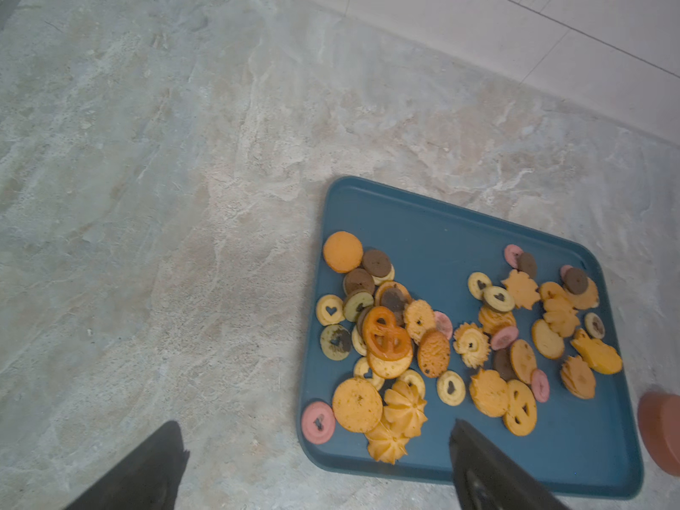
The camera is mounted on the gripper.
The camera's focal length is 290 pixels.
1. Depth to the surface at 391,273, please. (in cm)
29.3 cm.
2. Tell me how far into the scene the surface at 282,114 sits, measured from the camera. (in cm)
32.6 cm.
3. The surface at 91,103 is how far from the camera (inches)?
10.3 in.
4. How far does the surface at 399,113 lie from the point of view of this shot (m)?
0.386 m.
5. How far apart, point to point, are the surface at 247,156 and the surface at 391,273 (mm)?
188 mm.
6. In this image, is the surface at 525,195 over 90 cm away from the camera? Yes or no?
No.
